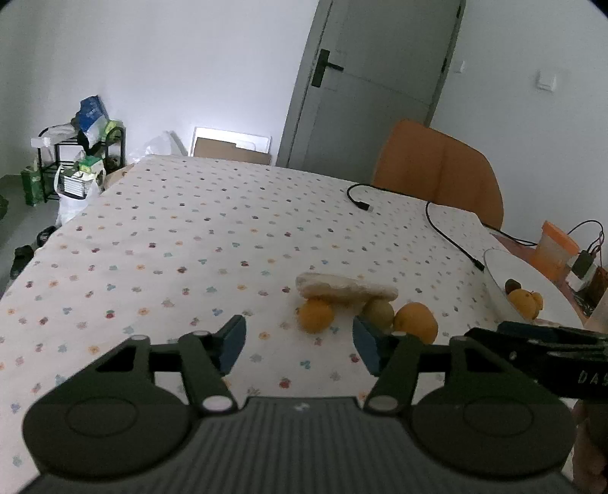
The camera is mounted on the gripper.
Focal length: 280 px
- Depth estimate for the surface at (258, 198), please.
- Around 36.0 centimeters
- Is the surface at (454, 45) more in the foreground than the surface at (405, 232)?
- No
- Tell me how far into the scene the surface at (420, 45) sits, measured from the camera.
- Around 125.1 centimeters
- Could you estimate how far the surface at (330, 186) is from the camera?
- Around 47.0 centimeters
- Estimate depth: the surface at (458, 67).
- Around 122.5 centimeters
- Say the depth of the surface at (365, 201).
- Around 45.0 centimeters
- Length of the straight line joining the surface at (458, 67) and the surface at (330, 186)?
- Around 154.5 centimeters
